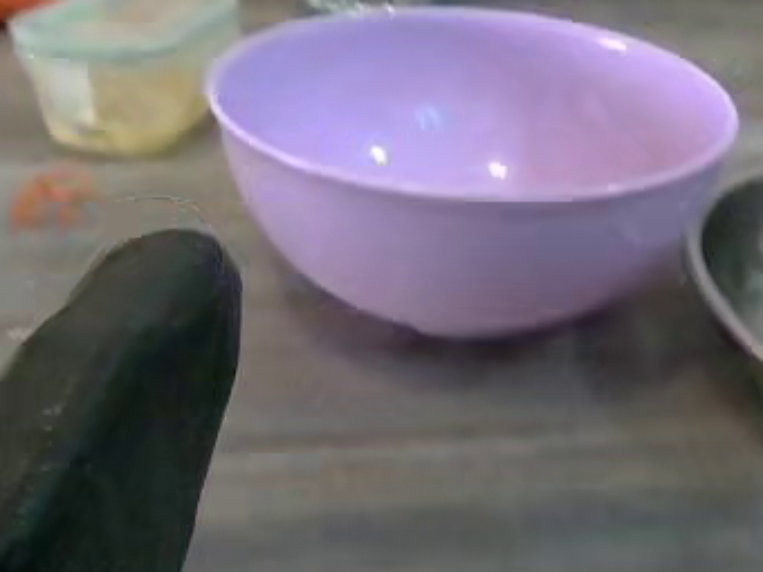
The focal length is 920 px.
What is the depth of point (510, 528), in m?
0.197
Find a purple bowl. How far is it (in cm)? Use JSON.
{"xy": [470, 160], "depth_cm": 30.6}
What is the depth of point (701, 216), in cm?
25.6
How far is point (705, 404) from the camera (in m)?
0.236
